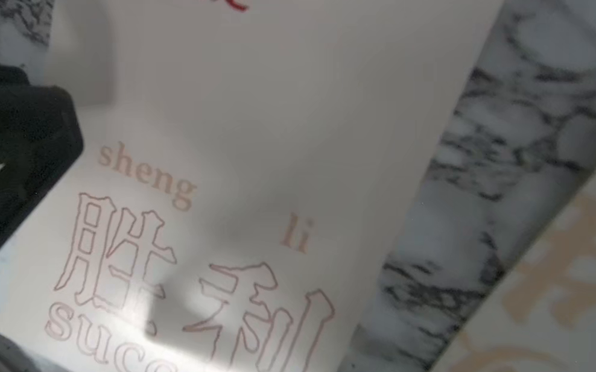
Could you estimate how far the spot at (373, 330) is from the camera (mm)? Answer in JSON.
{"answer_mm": 102}

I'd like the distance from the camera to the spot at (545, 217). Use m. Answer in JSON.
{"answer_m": 0.093}

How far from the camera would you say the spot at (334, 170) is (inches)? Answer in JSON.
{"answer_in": 3.8}

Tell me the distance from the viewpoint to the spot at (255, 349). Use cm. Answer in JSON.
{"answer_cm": 10.7}

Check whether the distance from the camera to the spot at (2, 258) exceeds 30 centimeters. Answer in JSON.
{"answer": false}

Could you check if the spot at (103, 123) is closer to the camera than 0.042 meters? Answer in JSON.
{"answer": false}

